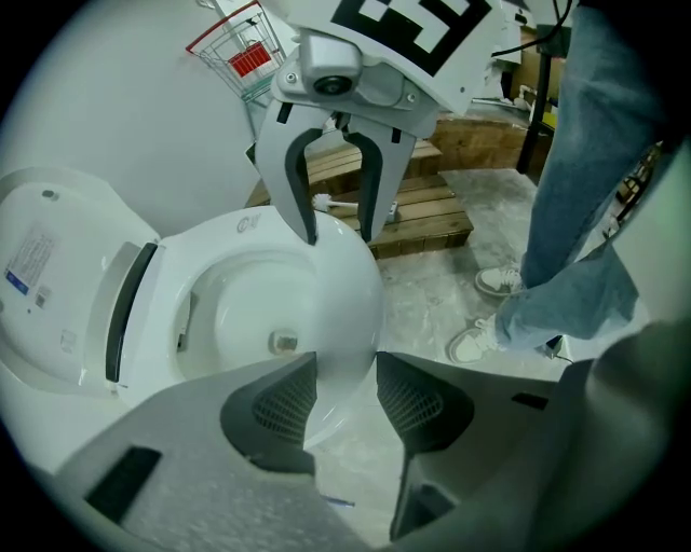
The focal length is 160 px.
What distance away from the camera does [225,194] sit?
2.150ft

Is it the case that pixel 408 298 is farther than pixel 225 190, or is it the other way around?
pixel 225 190

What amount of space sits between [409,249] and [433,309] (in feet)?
0.76

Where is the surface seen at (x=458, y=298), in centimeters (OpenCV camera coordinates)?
(38.1, 8.4, 49.5)

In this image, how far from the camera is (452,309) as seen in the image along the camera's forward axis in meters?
0.48

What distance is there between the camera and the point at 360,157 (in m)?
0.69

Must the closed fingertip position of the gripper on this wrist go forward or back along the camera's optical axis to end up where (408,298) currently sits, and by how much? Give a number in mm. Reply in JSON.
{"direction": "forward", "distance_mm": 434}

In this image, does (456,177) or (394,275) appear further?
(456,177)

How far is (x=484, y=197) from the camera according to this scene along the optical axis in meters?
0.64

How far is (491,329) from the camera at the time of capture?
0.41 metres

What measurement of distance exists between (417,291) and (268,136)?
57.1 cm

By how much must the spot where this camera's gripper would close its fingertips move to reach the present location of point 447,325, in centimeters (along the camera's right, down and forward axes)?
(31.7, 11.4, 35.9)

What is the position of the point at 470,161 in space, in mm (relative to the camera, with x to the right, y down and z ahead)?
(713, -652, 702)

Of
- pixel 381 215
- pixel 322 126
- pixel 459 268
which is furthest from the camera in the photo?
pixel 459 268

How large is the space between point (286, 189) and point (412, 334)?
526 mm

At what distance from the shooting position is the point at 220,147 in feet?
1.96

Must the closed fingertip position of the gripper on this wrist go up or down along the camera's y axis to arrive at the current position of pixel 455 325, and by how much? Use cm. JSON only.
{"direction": "down", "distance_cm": 11.4}

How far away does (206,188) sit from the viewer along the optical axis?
0.55 m

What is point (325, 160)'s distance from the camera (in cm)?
76.8

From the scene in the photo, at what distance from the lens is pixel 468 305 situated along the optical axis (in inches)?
18.66

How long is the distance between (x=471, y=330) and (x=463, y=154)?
91.9cm

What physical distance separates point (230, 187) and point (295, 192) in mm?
895

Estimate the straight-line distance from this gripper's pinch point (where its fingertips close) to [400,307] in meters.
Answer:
0.47

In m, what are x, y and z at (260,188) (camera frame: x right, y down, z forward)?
(-0.503, -0.502, 0.832)

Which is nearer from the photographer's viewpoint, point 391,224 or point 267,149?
point 267,149

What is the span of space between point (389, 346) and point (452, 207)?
567mm

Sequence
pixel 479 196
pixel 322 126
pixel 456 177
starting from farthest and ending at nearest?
pixel 456 177 > pixel 479 196 > pixel 322 126
